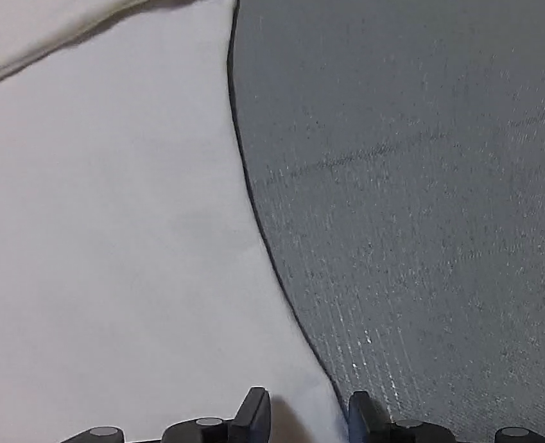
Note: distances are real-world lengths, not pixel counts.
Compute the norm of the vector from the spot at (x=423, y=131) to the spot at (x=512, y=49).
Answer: The distance is about 8.8 cm.
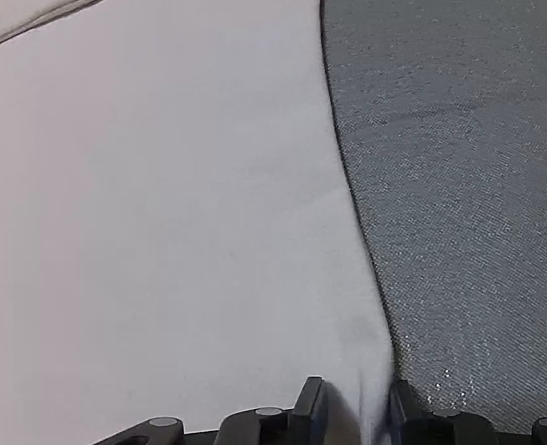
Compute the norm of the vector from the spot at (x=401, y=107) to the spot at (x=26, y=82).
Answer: The distance is about 23.9 cm.
